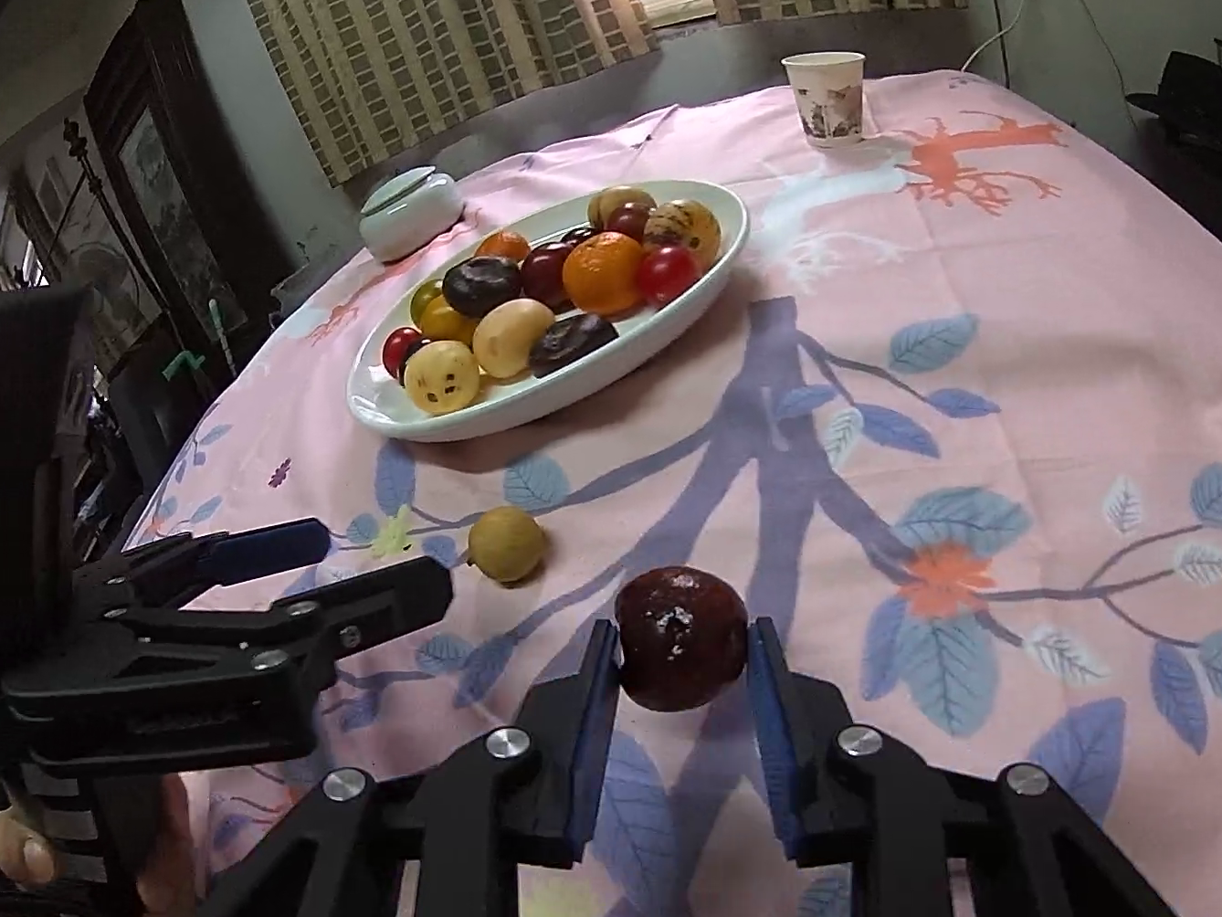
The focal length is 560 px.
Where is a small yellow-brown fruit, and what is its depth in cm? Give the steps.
Pixel: (507, 544)
Endpoints: (479, 518), (535, 573)
Size in the image = sqrt((535 - 479)**2 + (573 - 518)**2) = 78 px
Real size ~ 2.8 cm
Depth = focal length * real size / size in the image = 560 * 2.8 / 78 = 20.1 cm
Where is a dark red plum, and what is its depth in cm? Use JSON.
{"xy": [682, 649], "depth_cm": 11.7}
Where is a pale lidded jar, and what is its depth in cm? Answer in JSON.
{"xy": [411, 209], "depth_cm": 54.4}
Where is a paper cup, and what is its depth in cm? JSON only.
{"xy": [828, 100], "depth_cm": 37.8}
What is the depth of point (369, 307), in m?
0.48
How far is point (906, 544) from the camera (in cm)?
15.8
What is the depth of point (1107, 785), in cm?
9.1
